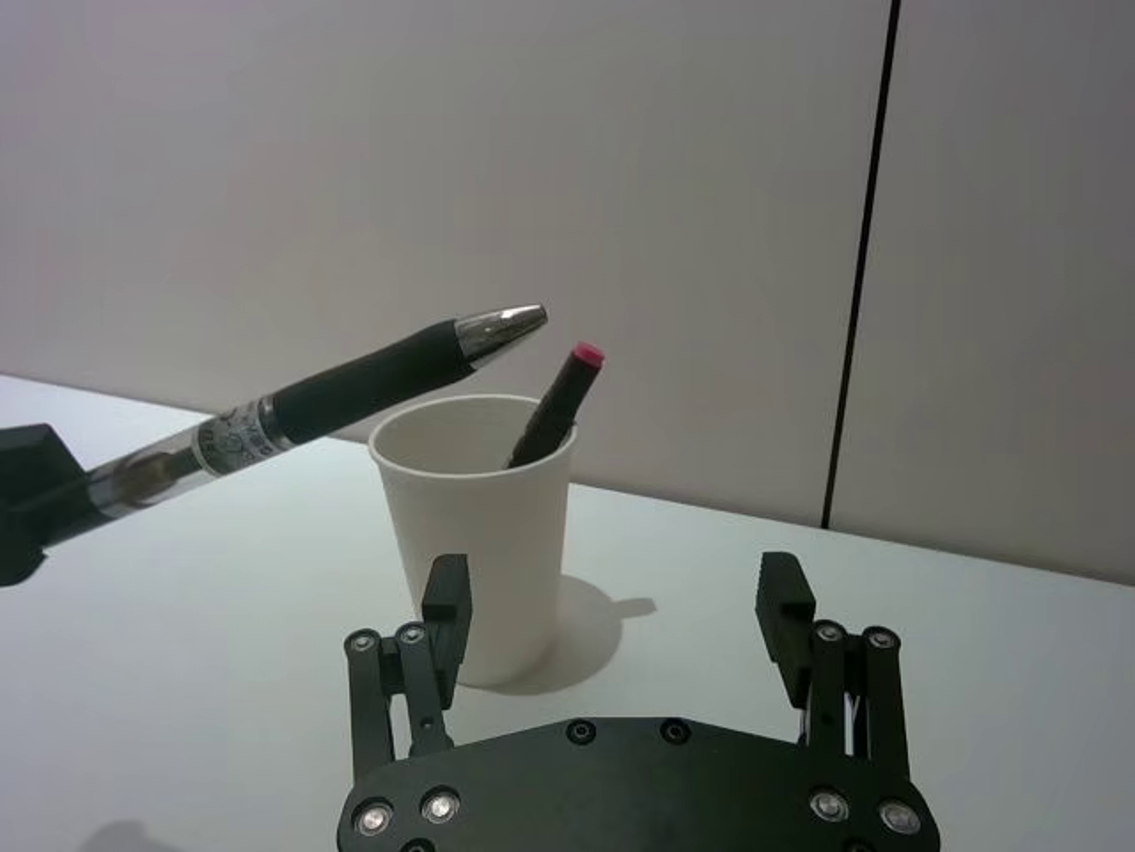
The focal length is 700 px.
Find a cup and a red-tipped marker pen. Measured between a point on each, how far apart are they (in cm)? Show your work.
Cup: pixel (454, 501), depth: about 26.1 cm
Red-tipped marker pen: pixel (554, 418), depth: about 29.6 cm
Offset in the image plane: about 4.8 cm
Depth offset = 29.6 - 26.1 = 3.5 cm
Straight-line distance = sqrt(offset in the image plane^2 + depth offset^2) = sqrt(4.8^2 + 3.5^2) = 5.9 cm
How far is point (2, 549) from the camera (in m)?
0.135
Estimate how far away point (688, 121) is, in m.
0.380
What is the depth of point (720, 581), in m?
0.386
